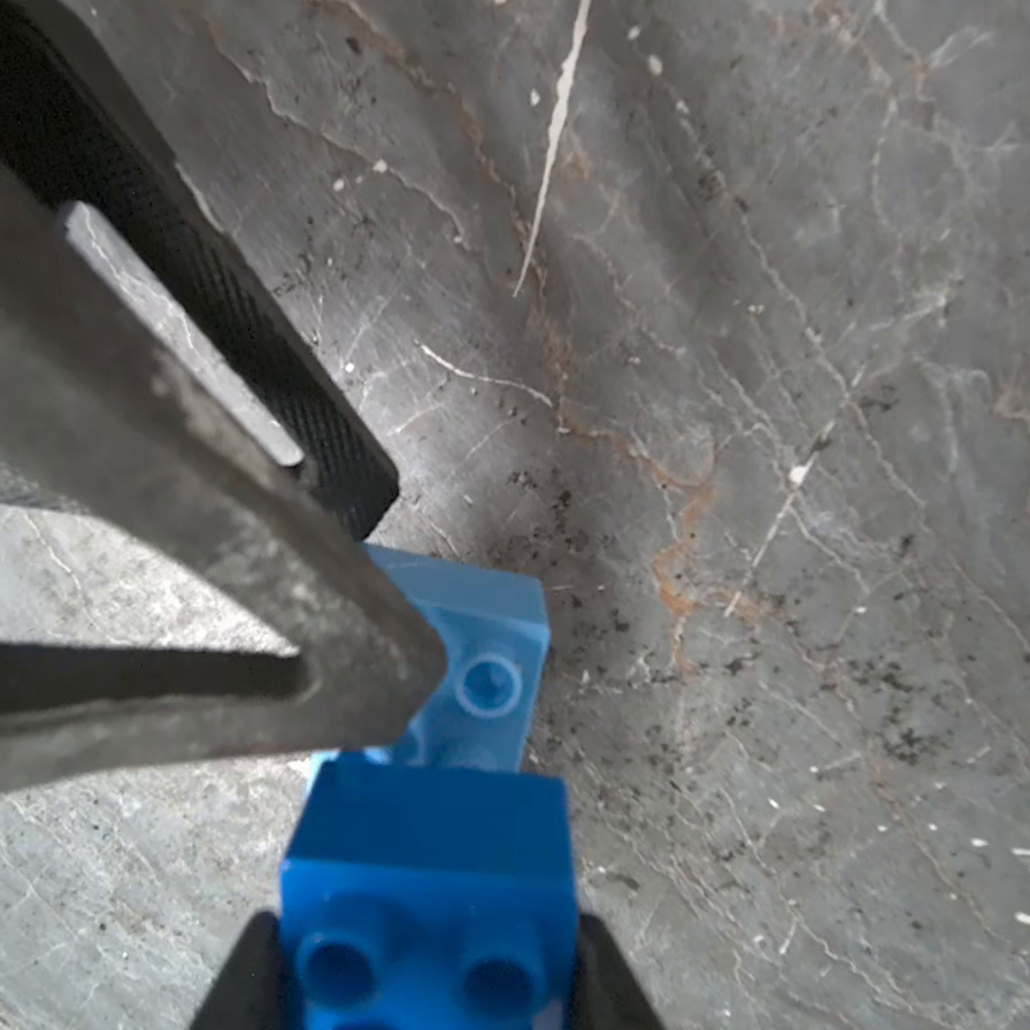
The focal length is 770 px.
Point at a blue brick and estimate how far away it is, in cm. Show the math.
Location: (428, 882)
Endpoints: (287, 953), (572, 958)
Size in the image = √((572 − 287)² + (958 − 953)²) = 285 px
Physical size ≈ 3.0 cm
Distance = focal length × physical size ÷ size in the image = 770 × 3.0 ÷ 285 = 8.1 cm
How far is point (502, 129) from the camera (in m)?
0.164
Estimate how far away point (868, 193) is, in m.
0.163
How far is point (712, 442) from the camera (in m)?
0.179
